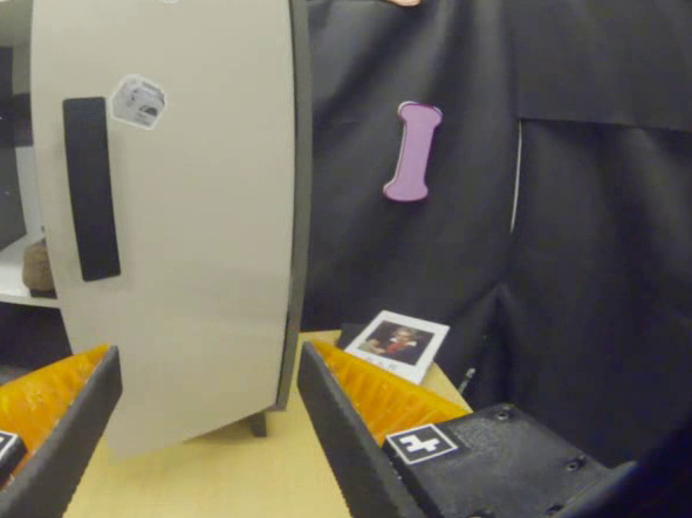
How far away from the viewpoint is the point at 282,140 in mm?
339

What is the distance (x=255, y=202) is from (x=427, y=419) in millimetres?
290

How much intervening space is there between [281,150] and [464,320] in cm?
108.3

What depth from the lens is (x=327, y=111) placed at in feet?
2.851

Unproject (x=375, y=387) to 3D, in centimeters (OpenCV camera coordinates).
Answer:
(1.3, 5.0, 12.2)

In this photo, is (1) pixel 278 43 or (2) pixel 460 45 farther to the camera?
(2) pixel 460 45

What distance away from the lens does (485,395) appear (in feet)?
4.105

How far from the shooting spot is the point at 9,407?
0.067 meters

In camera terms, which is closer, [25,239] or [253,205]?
[253,205]

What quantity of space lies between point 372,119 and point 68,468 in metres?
0.977

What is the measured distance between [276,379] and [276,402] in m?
0.064

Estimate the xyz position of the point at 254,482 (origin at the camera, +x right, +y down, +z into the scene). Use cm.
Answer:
(-9.5, 40.4, 48.0)

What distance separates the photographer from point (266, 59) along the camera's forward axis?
0.293m

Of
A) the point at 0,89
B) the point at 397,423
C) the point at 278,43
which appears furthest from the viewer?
the point at 0,89

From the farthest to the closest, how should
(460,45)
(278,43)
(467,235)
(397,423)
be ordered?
(467,235) > (460,45) > (278,43) > (397,423)

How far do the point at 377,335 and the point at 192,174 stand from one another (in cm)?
62.1

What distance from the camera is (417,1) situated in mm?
810

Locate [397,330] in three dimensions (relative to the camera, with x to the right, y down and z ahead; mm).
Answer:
(124, 180, 823)

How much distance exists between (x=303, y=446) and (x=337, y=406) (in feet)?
1.859

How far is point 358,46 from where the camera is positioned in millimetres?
811

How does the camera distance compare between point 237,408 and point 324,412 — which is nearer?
point 324,412

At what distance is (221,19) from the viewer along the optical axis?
24.5 cm

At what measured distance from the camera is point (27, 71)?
411 mm
